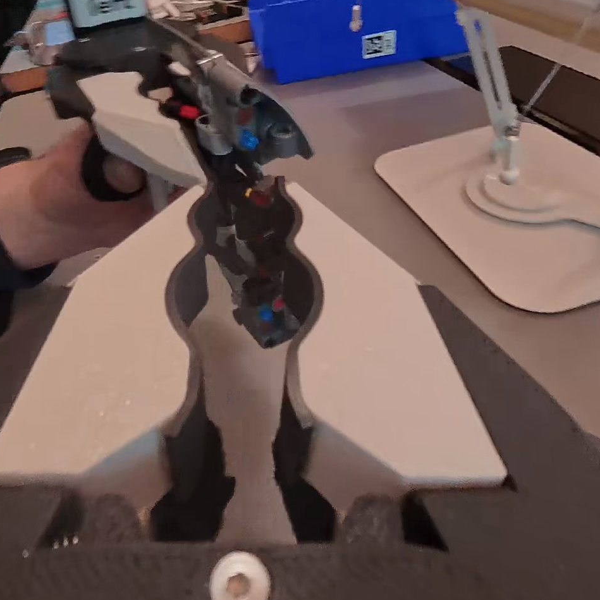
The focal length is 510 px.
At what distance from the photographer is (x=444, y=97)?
57.4cm

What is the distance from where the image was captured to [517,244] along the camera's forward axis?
0.379m

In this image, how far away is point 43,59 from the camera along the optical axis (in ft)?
2.396

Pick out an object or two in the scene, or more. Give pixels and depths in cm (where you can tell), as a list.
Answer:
- white stand (559, 218): 38.7 cm
- grey table (559, 382)

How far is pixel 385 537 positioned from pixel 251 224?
111 millimetres

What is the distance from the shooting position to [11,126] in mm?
647

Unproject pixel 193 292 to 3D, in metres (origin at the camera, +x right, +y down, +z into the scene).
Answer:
(-0.022, -0.002, 0.101)

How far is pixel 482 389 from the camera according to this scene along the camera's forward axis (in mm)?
80

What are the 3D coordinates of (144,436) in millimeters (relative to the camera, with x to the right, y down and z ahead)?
(-21, 18, 68)

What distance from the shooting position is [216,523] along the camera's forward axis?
0.846 ft

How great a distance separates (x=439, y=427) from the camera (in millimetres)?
74

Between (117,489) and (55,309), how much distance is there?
0.121 ft

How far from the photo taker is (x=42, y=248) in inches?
13.07
